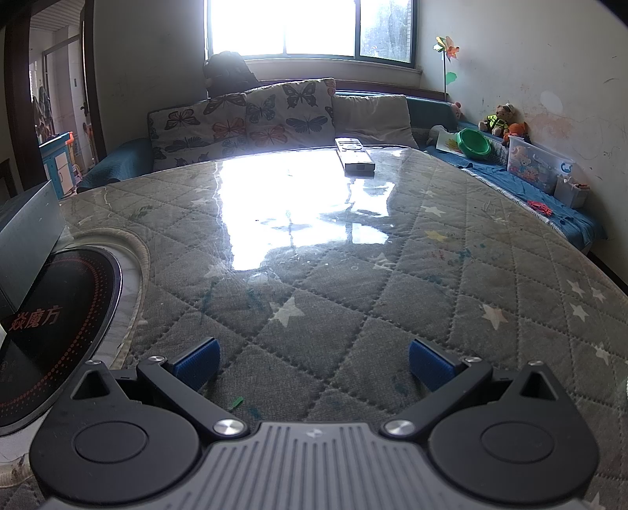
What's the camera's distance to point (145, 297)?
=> around 199 mm
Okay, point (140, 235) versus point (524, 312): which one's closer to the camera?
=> point (524, 312)
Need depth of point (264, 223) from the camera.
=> around 287 mm
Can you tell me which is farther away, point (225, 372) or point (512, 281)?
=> point (512, 281)
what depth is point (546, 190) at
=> around 1306 mm
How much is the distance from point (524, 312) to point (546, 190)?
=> around 1752 mm
